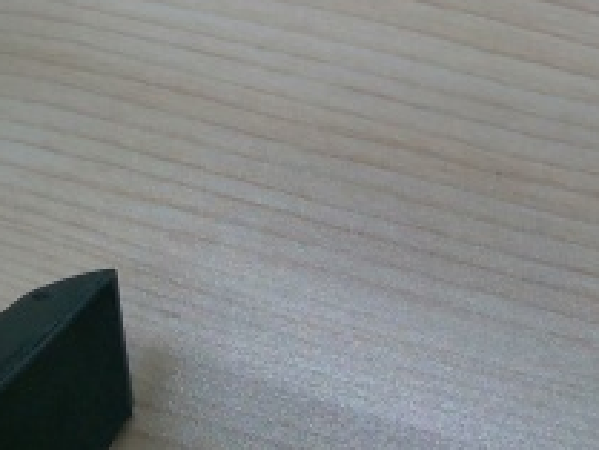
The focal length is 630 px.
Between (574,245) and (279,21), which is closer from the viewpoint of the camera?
(574,245)

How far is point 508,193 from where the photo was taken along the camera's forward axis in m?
0.12

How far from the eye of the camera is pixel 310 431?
0.327 ft

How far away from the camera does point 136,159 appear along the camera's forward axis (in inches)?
5.08

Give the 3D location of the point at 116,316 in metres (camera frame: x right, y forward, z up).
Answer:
(-0.024, 0.084, -0.012)

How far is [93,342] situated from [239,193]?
0.166 feet

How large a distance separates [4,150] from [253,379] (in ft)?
0.23

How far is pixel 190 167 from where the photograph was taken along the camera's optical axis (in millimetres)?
127

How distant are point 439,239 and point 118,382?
0.199 feet

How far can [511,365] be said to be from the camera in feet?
0.33

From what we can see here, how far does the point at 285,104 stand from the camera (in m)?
0.13

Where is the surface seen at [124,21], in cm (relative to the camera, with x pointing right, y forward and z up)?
(-3.9, 14.8, 4.6)

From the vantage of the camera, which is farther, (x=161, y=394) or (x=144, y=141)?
(x=144, y=141)

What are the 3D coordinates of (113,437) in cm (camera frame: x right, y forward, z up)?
(-2.8, 9.5, -3.2)

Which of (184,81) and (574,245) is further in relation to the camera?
(184,81)

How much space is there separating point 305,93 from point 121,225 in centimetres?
4.6

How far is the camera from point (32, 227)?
12.4cm

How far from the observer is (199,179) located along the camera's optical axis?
0.12 m

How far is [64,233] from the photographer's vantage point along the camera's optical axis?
0.12m

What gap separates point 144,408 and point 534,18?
0.377 ft
